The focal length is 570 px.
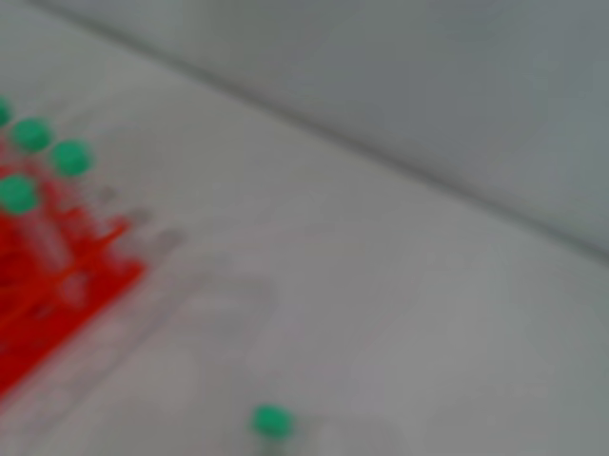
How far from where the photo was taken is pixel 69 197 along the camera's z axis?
35.5cm

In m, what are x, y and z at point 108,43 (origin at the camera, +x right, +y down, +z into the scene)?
(-0.229, -0.212, 0.659)

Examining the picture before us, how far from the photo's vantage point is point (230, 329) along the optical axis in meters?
0.414

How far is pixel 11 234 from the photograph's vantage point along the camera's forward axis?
1.256 feet

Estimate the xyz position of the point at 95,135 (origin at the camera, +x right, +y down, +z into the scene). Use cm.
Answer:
(-20.5, -9.0, 55.3)

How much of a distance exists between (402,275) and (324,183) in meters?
0.118

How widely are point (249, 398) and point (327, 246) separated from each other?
0.470 feet

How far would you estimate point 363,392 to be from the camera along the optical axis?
385 mm

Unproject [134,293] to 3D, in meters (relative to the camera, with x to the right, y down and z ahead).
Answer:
(-0.132, 0.048, 0.432)

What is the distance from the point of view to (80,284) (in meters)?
0.412

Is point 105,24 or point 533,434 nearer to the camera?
point 533,434

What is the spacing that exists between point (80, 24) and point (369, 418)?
0.566 m

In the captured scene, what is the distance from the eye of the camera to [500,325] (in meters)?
0.427

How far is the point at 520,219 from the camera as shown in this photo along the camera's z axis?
0.500 meters

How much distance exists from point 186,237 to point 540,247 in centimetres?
29.0

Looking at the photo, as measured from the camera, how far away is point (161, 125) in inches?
22.20

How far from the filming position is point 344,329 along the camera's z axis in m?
0.417

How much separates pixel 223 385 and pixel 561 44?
316mm

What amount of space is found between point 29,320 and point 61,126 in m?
0.233

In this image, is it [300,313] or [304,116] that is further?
[304,116]

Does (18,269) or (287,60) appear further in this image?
(287,60)
